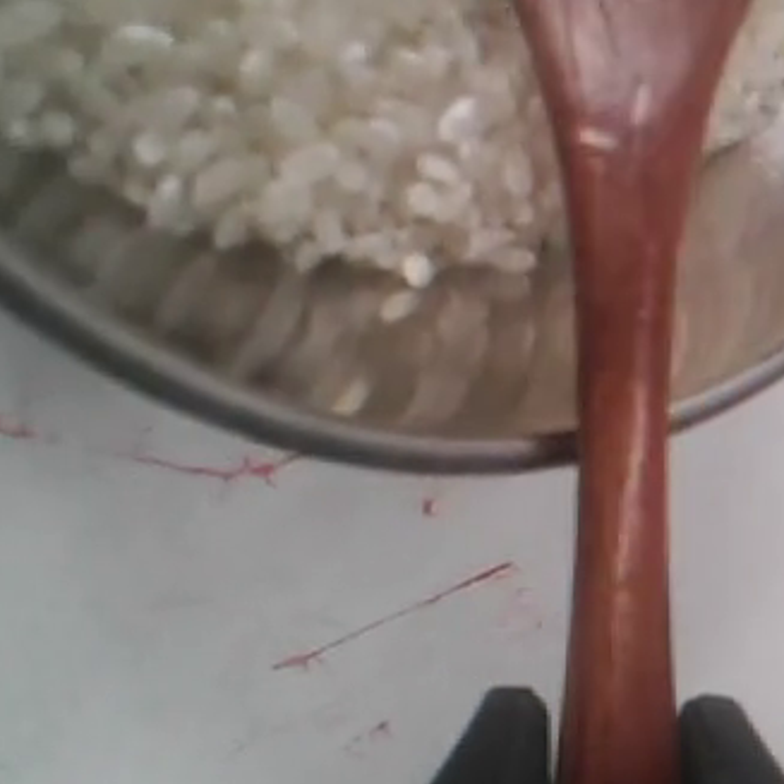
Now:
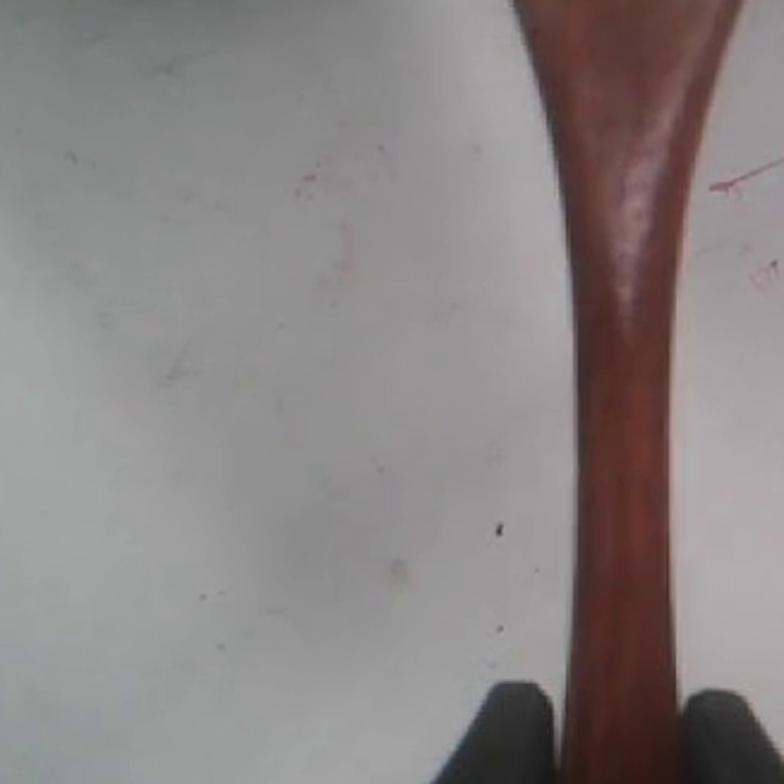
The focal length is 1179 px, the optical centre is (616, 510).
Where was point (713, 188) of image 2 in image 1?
[281, 666]
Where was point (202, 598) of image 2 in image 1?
out of view
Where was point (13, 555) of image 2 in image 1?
out of view
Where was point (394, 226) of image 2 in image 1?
out of view
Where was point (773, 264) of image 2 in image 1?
[377, 729]
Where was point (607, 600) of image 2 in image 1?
moved
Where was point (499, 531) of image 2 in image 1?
out of view
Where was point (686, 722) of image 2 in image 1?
on the gripper
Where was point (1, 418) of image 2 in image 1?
out of view
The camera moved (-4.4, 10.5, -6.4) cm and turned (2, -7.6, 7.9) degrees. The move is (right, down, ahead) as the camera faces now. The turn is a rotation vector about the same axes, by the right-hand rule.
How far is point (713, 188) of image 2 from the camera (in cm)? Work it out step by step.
Match in image 1: (281, 666)
Lens distortion: small
With the camera's turn undone = (281, 666) rotated by (-2, 7.6, -7.9) degrees = (470, 736)
Disparity in y = 736 - 188 = 548 px
Pixels from centre = 736 - 510 = 226 px
Depth = (focal length · move down - pixels from centre · move ahead) / disparity = (1179 · 10.5 - 226 · (-6.4)) / 548 = (12379.5 - (-1446.4)) / 548 = 13825.9 / 548 = 25.2 cm
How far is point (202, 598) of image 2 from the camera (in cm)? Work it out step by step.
Match in image 1: out of view, so can't triangulate
Depth ≈ 21.1 cm
